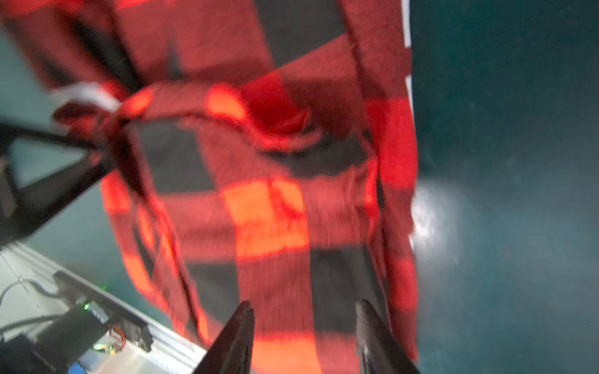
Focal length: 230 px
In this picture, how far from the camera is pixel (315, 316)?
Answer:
0.144 m
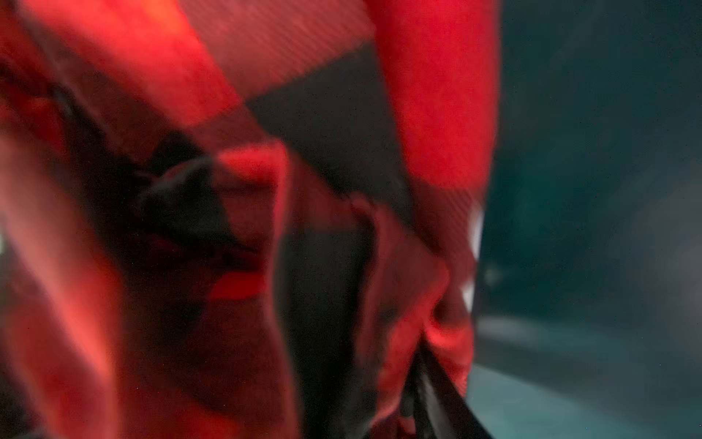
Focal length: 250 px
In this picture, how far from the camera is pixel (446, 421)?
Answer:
0.061 m
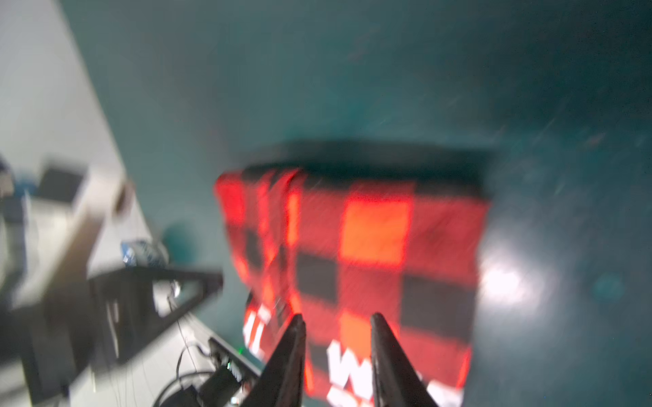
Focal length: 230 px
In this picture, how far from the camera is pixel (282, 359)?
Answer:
0.068 m
